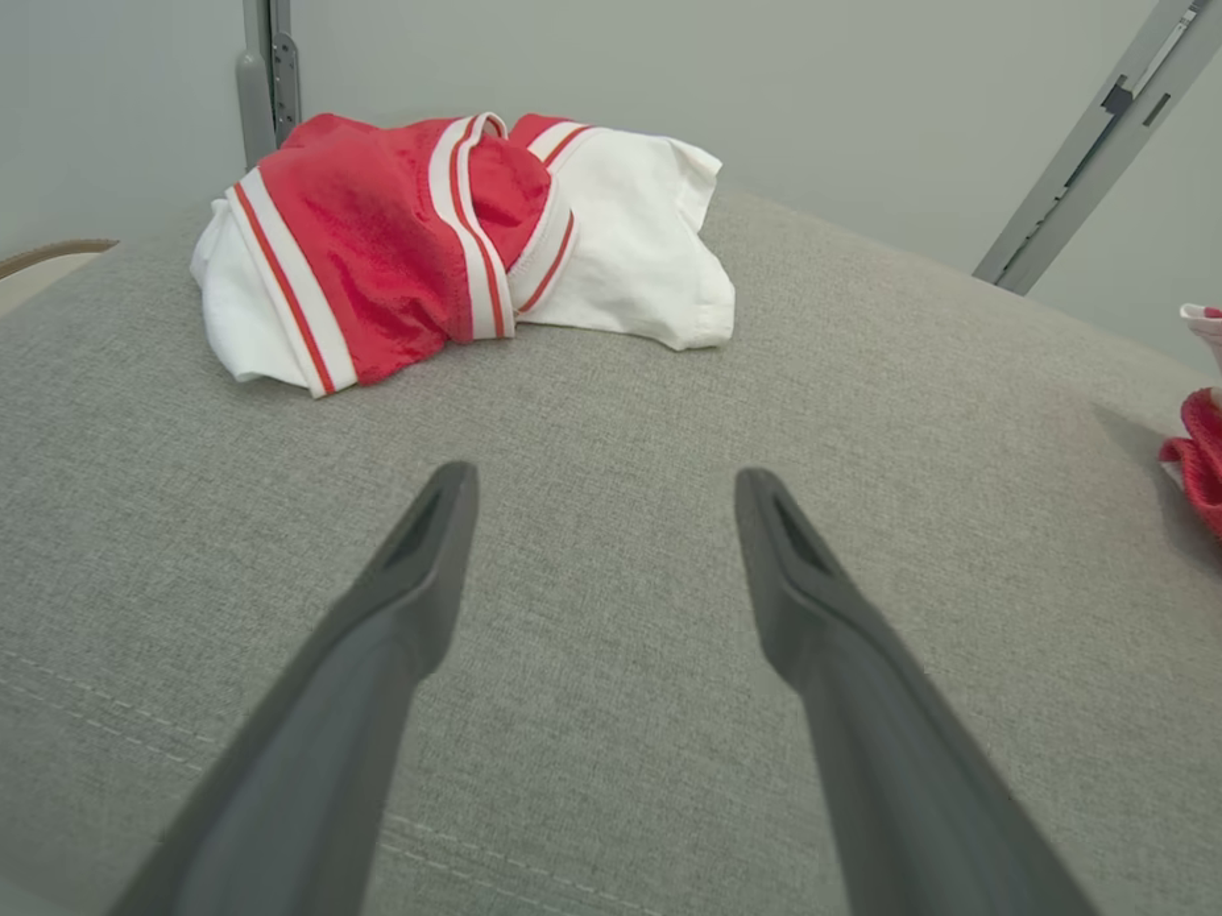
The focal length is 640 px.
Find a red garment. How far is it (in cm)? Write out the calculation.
Position in the image: (402, 220)
Edge pixels: (262, 279), (550, 178)
Apparent size = √((550 - 262)² + (279 - 178)²) = 305 px
Actual size ≈ 12.2 cm
Depth = focal length × actual size / apparent size = 640 × 12.2 / 305 = 25.6 cm
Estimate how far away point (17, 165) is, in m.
0.526
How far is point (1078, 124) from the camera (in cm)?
69.5
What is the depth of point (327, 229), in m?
0.239
